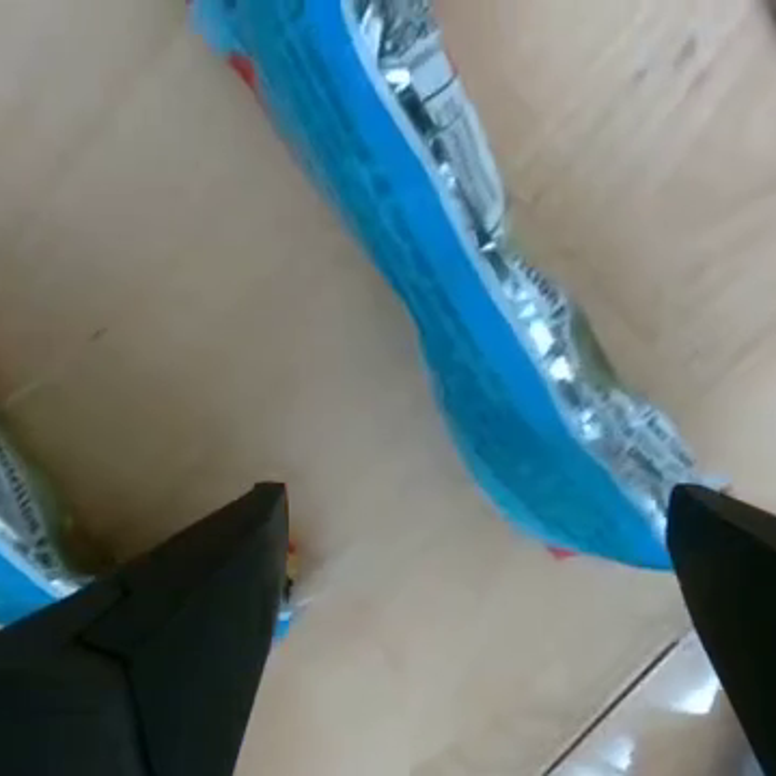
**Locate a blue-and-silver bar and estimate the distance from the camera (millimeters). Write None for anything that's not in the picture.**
(462,343), 103 millimetres

